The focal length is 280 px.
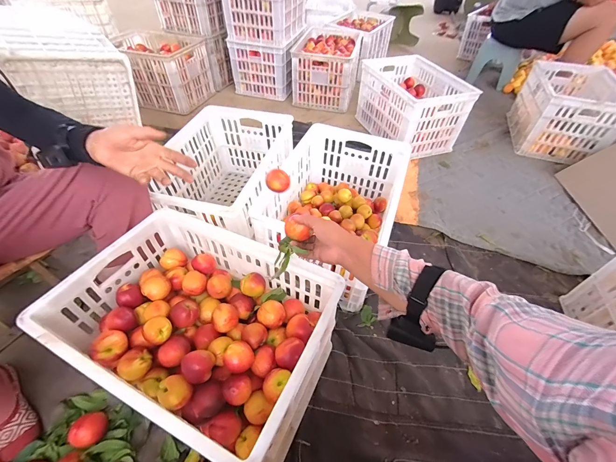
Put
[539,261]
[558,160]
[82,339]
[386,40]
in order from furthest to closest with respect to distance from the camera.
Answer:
[386,40] → [558,160] → [539,261] → [82,339]

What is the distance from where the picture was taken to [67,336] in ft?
1.880

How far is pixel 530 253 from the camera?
3.292ft

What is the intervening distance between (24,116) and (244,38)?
124.5cm

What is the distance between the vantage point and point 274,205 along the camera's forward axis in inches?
32.38

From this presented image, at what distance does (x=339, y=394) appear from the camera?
0.687 metres

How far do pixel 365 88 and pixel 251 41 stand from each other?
2.137ft

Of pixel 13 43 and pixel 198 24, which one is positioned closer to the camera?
pixel 13 43

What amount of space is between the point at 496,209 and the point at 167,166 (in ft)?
3.971

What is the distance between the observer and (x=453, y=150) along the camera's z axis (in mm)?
1352

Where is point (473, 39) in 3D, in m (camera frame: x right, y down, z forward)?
(1.205, -1.395, 2.049)

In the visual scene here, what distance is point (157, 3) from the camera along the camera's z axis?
4.853 feet

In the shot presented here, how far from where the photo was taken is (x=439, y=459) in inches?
24.10

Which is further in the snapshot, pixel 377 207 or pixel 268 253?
pixel 377 207

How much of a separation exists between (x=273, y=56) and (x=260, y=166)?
3.190 feet

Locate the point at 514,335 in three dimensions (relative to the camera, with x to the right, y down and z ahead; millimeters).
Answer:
(190, 97, 260)

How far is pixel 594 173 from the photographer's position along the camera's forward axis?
1126 mm

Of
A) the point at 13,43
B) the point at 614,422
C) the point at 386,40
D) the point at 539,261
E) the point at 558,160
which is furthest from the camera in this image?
the point at 386,40

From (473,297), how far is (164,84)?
1647 mm

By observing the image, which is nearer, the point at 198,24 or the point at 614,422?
the point at 614,422

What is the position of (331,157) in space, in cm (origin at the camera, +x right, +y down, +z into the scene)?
(8.6, -27.4, 104.8)

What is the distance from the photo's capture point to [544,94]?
1.321m

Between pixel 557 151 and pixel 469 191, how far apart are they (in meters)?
0.554
